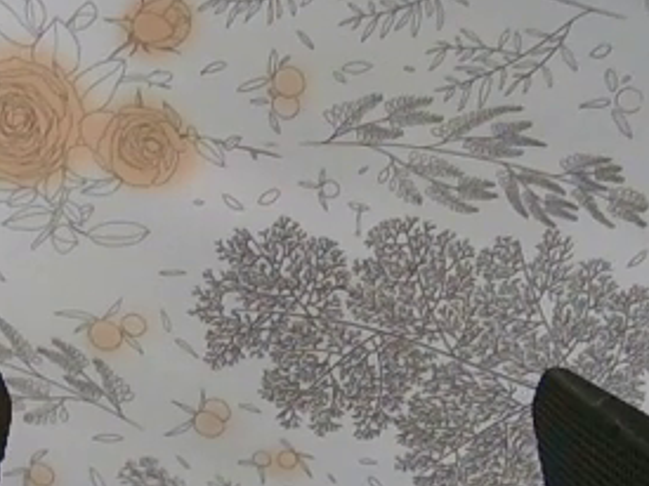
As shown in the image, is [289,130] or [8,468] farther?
[8,468]

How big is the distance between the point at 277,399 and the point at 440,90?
0.386ft

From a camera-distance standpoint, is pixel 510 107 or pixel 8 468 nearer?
pixel 510 107

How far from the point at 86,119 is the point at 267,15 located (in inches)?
2.67

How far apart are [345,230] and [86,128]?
0.09 meters

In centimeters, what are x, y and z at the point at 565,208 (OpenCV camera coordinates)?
(7.7, -1.1, 30.3)

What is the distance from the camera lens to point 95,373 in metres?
0.32

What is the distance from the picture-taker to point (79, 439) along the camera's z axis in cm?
32.6

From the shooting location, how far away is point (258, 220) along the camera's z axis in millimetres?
306

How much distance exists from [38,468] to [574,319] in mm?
195

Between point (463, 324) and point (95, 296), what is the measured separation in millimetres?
125

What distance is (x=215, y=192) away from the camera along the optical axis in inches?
11.98

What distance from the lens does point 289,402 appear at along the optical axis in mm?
320

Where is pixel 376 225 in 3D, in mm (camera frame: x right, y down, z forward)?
(17, -6, 306)

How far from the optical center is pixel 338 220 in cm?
30.5

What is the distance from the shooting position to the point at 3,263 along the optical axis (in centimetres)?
31.2

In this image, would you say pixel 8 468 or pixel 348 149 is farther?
pixel 8 468

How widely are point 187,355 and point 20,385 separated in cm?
6.2

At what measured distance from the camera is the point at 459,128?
0.30 meters

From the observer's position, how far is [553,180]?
0.987 ft

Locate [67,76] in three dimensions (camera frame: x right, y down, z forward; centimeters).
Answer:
(-8.3, -5.4, 29.7)
